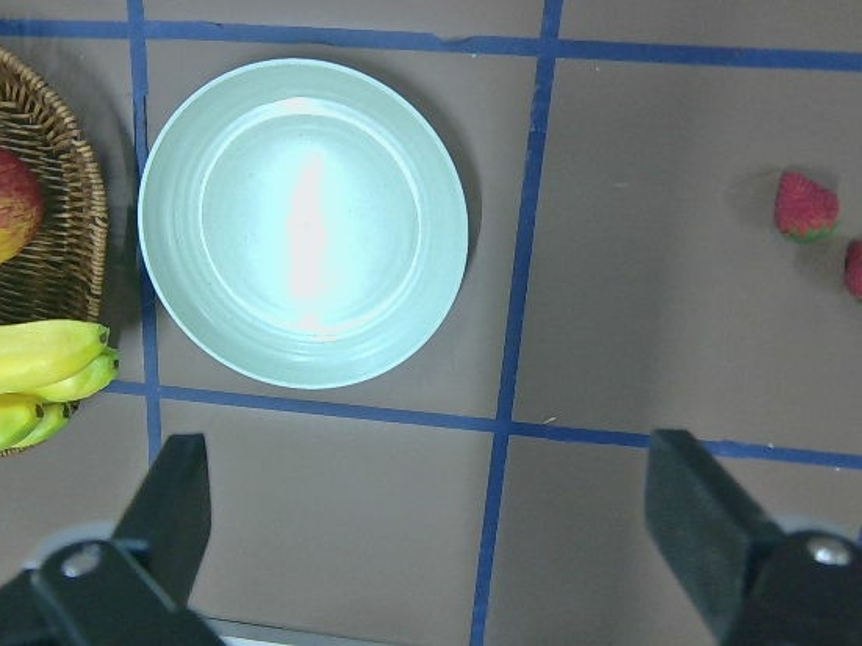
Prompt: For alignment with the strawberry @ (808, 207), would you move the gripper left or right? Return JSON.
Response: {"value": "right"}

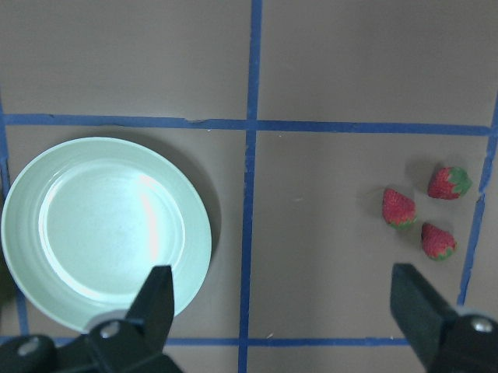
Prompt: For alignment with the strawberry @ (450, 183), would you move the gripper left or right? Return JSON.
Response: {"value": "right"}

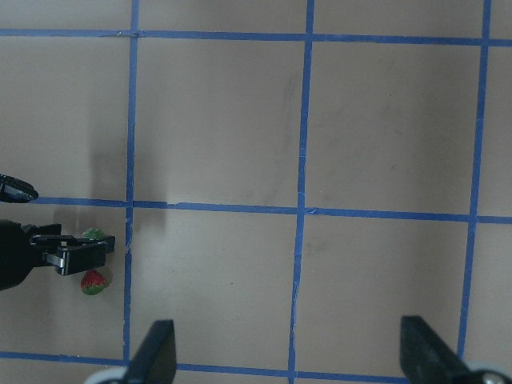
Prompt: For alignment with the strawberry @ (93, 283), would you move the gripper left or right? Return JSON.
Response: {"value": "left"}

